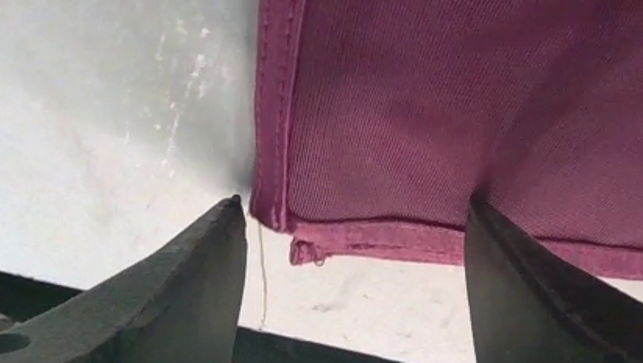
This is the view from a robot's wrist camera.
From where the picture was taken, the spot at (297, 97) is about thirteen centimetres away.
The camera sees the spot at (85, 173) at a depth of fifteen centimetres.
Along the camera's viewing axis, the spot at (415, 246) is sixteen centimetres out.
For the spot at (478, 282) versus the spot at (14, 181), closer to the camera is the spot at (478, 282).
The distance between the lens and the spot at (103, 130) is fourteen centimetres.
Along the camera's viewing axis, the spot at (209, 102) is thirteen centimetres out.
